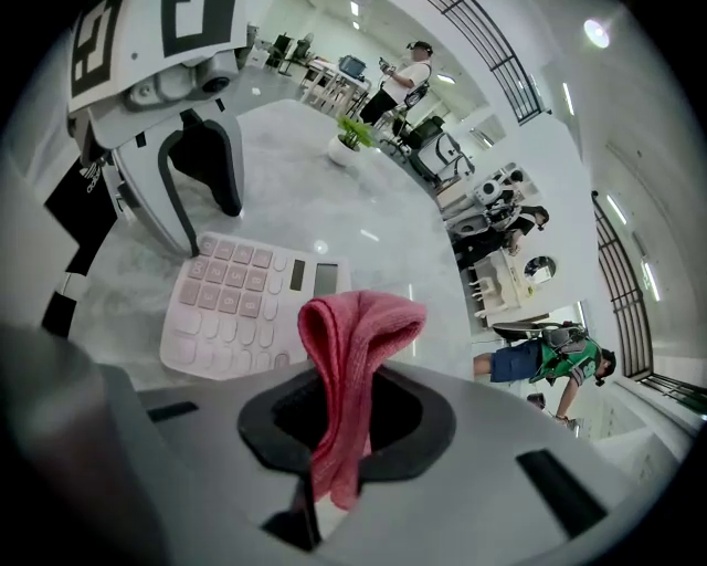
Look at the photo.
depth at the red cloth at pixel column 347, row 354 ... 8.2 centimetres
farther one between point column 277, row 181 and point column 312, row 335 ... point column 277, row 181
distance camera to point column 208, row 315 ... 10.0 centimetres
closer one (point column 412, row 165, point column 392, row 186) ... point column 392, row 186
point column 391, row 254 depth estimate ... 28.7 centimetres
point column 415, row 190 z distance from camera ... 50.1 centimetres
